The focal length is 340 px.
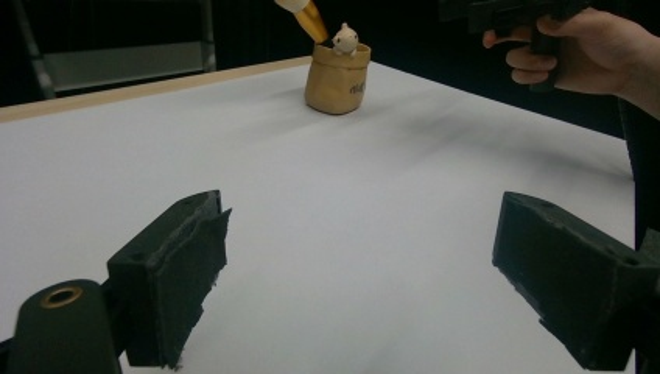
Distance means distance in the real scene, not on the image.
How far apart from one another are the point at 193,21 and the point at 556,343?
6.735ft

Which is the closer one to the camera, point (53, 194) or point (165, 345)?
point (165, 345)

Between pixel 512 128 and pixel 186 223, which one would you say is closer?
pixel 186 223

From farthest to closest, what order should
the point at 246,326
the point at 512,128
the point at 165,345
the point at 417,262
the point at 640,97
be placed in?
the point at 512,128 > the point at 640,97 > the point at 417,262 > the point at 246,326 > the point at 165,345

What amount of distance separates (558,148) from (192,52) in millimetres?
1850

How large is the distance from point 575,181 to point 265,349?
1.221 ft

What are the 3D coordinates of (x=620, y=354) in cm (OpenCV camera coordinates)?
(5.8, 3.3, 6.7)

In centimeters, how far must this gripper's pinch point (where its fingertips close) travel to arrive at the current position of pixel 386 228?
15.6

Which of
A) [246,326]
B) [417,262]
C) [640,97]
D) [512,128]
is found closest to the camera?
[246,326]

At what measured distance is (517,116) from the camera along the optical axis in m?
0.53

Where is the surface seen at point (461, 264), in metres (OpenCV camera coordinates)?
(0.095, 0.056, 0.241)

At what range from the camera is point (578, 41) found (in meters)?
0.34

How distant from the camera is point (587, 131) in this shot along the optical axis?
51.0cm

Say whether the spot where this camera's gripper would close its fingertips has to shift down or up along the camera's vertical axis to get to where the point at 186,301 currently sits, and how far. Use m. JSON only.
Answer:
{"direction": "down", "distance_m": 0.019}

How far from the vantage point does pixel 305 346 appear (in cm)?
17.5

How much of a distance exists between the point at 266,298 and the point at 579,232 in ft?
0.54

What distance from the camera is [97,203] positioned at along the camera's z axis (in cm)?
24.4

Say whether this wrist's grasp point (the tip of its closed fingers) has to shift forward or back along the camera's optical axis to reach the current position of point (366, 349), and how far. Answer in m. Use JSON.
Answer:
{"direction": "forward", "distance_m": 0.066}

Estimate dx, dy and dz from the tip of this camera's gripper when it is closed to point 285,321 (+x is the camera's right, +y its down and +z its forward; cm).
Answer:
(-3.4, 6.8, 7.3)

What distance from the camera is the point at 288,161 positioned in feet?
1.07

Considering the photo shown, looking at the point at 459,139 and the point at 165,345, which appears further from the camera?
the point at 459,139

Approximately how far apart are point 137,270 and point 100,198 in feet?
0.75

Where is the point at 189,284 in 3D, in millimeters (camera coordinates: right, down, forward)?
(-32, 22, 76)

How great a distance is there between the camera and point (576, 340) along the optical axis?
0.07 m

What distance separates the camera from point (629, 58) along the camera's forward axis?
0.32 metres

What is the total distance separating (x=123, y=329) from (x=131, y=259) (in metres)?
0.01

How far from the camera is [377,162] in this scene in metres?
0.35
